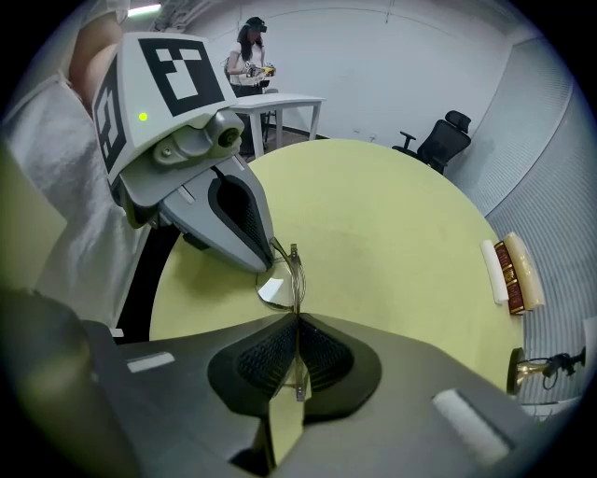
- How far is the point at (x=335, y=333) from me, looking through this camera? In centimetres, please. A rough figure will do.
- 7 centimetres.
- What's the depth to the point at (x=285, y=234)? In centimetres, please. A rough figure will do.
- 19 centimetres.
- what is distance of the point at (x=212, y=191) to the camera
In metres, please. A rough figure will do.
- 0.09 metres.
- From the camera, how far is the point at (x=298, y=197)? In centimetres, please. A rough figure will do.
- 23 centimetres.
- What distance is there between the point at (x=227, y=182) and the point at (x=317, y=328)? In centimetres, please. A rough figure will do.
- 13 centimetres.
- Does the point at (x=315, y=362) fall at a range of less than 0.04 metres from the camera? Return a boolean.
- False
